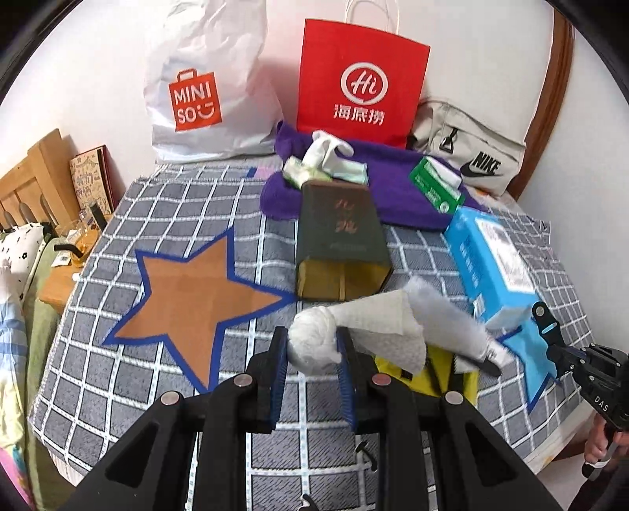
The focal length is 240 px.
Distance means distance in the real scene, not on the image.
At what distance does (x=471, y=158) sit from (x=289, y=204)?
0.435 metres

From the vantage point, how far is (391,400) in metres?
0.064

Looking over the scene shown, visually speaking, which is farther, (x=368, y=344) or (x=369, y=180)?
(x=369, y=180)

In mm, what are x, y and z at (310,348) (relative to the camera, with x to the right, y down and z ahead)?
(0, 34, 107)

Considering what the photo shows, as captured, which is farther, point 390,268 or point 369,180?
point 369,180

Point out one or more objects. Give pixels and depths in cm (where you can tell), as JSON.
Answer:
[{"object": "yellow pouch", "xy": [469, 386]}, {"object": "checked cloth", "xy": [157, 370], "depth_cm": 16.8}, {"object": "dark box", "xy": [340, 244], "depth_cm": 19.6}, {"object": "blue box", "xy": [491, 263], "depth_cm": 21.8}, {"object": "white paper towel", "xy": [362, 328], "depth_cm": 12.4}, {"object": "orange star", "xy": [189, 299], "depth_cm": 21.6}]

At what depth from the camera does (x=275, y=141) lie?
1.220 feet

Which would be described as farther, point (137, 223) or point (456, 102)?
point (456, 102)

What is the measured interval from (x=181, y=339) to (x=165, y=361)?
0.026 meters

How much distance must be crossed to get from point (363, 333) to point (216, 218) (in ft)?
0.809

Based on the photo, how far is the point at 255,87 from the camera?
0.923 ft

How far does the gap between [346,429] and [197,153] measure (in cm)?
45.7

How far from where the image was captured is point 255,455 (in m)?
0.142

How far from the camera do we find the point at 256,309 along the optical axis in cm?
22.0

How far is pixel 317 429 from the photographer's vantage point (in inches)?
6.30

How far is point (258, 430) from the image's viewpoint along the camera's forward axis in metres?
0.062

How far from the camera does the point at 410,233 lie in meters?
0.312

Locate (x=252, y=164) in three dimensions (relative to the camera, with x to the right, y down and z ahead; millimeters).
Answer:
(-101, -186, 377)
